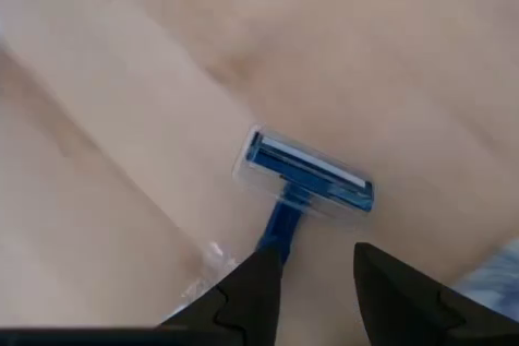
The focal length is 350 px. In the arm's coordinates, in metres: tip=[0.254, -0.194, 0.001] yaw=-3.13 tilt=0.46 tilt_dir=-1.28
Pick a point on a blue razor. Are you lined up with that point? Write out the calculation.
Blue razor: pixel (308, 181)
Spot straight below the gripper: (319, 259)
Error right in the image ~ -0.004 m
Error up in the image ~ 0.026 m
Image right, in the arm's axes = (cos(yaw), sin(yaw)) = (cos(-3.13), sin(-3.13)) = (-1.000, -0.012)
Image up, in the arm's axes = (-sin(yaw), cos(yaw)) = (0.012, -1.000)
Move = error right * image right + error up * image up = -0.004 * (-1.000, -0.012) + 0.026 * (0.012, -1.000) = (0.004, -0.026) m
New position = tip + move = (0.254, -0.194) + (0.004, -0.026) = (0.258, -0.220) m
Distance to move = sqrt(0.004**2 + (-0.026)**2) = 0.026 m
Lined up (within 0.02 m)? 0.026 >= 0.02, so no
